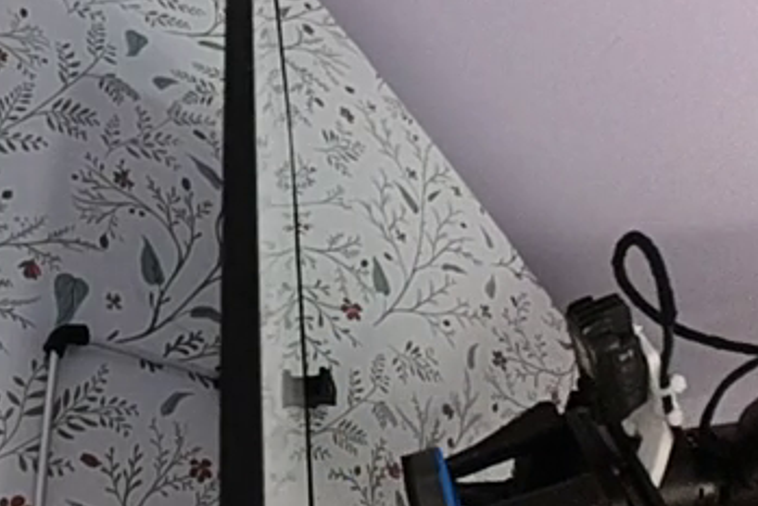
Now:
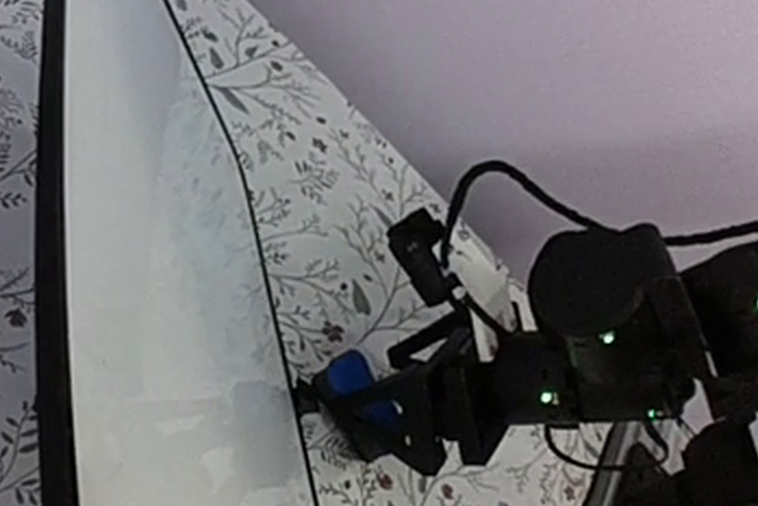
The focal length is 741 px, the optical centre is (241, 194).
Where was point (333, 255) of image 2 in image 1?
[355, 230]
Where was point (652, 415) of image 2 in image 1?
moved
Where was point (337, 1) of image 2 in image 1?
out of view
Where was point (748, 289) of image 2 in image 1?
moved
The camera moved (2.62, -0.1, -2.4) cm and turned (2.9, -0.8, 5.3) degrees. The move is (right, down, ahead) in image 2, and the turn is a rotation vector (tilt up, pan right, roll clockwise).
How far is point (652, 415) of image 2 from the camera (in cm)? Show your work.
Match in image 1: it moved, so can't triangulate
Estimated depth ≈ 35.0 cm
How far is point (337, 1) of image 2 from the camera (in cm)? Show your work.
Match in image 1: out of view, so can't triangulate
Estimated depth ≈ 78.6 cm
